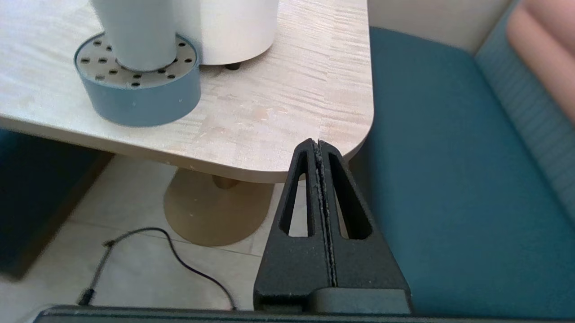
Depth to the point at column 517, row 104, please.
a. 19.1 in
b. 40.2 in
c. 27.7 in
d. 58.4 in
b. 40.2 in
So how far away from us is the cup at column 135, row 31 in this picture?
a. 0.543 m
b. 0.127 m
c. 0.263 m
c. 0.263 m
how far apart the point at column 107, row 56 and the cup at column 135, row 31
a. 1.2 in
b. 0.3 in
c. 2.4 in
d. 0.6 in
c. 2.4 in
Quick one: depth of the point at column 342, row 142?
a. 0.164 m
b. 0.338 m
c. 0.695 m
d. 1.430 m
b. 0.338 m
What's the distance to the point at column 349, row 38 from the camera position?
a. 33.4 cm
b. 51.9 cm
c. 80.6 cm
b. 51.9 cm
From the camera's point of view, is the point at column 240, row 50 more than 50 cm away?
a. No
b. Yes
a. No
